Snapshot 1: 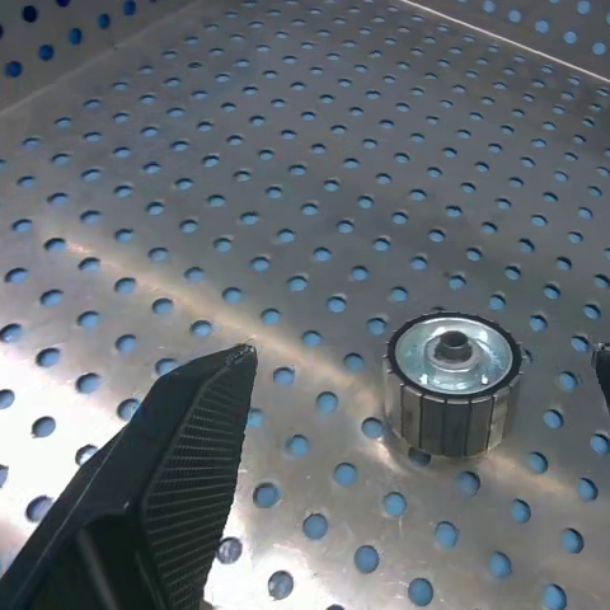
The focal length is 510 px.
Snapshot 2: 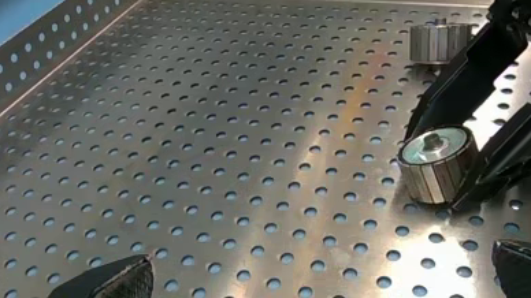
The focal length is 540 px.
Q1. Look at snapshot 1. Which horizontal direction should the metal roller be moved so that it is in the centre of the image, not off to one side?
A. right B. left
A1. B

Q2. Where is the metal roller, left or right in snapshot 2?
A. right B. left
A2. A

